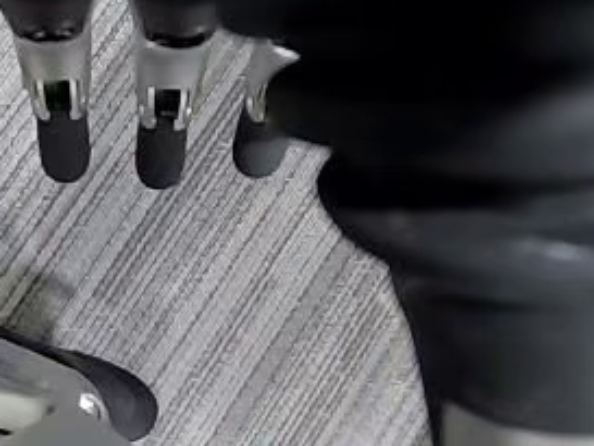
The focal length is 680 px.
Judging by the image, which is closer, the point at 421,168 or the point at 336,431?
the point at 421,168

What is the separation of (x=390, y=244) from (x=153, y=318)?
53.2 cm

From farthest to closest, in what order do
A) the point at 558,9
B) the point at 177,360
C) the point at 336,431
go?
the point at 336,431, the point at 177,360, the point at 558,9

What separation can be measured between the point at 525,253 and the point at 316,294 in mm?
580

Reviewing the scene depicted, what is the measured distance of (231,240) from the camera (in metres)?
0.60

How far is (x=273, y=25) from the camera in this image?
0.07m

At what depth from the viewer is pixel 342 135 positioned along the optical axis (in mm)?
62

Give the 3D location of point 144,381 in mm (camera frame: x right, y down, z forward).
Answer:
(-131, 138, 562)

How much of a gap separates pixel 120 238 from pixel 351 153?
519mm

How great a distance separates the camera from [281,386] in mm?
613

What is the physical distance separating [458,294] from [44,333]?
0.53 metres

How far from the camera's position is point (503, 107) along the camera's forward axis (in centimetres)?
4.9

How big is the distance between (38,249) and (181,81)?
392mm

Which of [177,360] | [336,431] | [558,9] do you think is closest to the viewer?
[558,9]

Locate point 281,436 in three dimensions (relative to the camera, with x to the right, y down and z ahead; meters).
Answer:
(-0.013, 0.197, 0.612)

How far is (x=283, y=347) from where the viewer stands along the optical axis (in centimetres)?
61.4

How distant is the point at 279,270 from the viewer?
61.3 cm

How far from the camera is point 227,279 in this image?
59.3cm

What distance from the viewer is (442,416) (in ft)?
0.26

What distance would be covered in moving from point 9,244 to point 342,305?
30.5 cm

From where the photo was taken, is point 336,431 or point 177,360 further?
point 336,431

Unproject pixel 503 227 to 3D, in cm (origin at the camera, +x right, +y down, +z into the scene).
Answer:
(1.4, 0.1, 5.1)

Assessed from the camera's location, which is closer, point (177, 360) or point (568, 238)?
point (568, 238)
